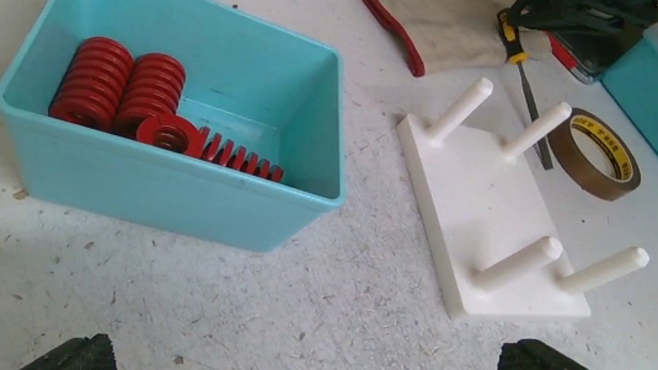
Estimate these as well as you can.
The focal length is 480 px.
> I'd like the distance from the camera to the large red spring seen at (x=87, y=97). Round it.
around 23cm
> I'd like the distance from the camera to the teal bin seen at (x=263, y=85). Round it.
around 29cm
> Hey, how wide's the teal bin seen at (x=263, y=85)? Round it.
around 14cm
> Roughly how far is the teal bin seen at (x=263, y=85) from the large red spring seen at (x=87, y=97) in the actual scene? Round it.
around 10cm
